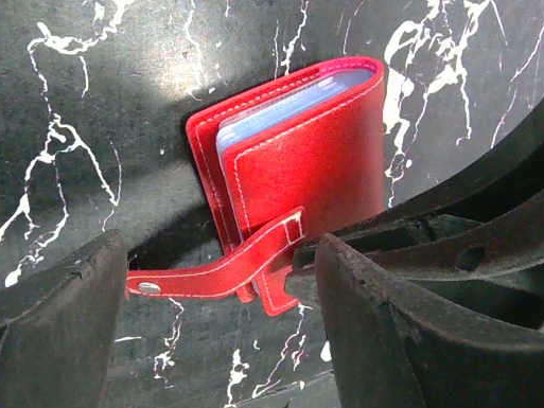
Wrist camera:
Determine the axial distance between the fingertips and the thin credit card at (282, 108). Use m. -> about 0.046 metres
I need to center on the thin credit card at (282, 108). Shift left or right? -> right
How far ahead of the fingertips is the card holder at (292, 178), measured along the gripper's pointing direction? Use m. -> about 0.030 metres
Compute the lateral displacement of the strap at (210, 281) from the center of the fingertips. Use m. -> left by 0.004 metres
Does the hand's line of travel pass the card holder at a distance of 0.05 metres or less? -> yes
